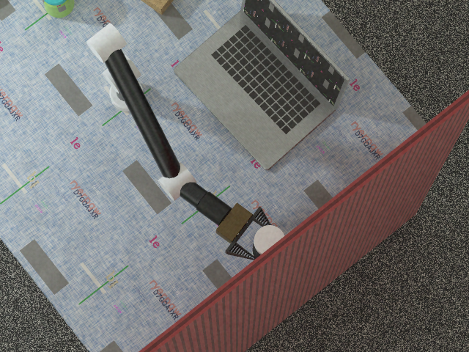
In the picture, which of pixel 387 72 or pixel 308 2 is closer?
pixel 308 2

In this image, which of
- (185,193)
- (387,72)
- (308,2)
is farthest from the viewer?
(387,72)

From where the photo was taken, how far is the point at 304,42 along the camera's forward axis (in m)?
3.729

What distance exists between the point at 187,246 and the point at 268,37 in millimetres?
535

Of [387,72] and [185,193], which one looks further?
[387,72]

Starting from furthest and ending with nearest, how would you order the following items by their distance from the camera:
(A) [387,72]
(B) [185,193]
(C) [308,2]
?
(A) [387,72] > (C) [308,2] > (B) [185,193]

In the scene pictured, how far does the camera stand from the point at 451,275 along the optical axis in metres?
4.630

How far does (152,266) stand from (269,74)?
1.752 feet

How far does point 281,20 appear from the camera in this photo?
12.300 ft

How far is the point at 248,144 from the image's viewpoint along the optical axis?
3857 mm

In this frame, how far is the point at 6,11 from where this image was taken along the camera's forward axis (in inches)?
155.14

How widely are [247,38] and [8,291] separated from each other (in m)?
1.172

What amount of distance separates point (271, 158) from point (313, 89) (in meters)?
0.197

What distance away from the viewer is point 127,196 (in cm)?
384.3

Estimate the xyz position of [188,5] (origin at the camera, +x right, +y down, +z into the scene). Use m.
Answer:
(-0.110, -0.410, 3.944)

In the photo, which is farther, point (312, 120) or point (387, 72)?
point (387, 72)

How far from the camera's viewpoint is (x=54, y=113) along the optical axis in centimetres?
388.6

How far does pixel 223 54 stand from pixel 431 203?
1.037 meters

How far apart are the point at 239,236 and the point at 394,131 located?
48.8 cm

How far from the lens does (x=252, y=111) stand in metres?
3.875

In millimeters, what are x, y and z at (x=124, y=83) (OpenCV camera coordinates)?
(-240, -201, 3587)

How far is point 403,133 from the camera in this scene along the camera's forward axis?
3875 mm

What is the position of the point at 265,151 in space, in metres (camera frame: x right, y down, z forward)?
(0.073, -0.058, 3.853)
